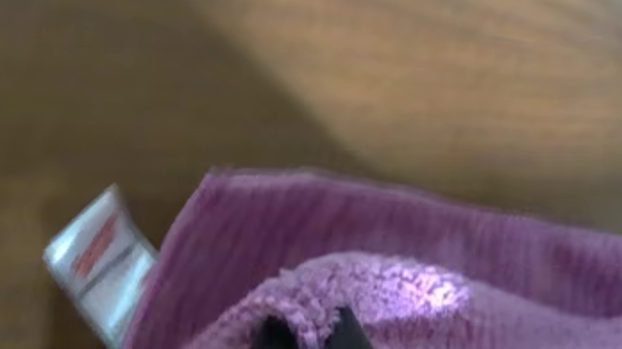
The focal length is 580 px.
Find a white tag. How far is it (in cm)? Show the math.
Location: (99, 255)
Edges: (71, 299), (147, 243)
Size in pixels = sqrt((147 - 71)^2 + (299 - 243)^2) = 94 px
Real size ≈ 2.3 cm
Depth = focal length * real size / size in pixels = 580 * 2.3 / 94 = 14.2 cm
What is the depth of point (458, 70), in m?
0.231
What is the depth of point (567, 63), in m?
0.271
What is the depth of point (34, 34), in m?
0.149
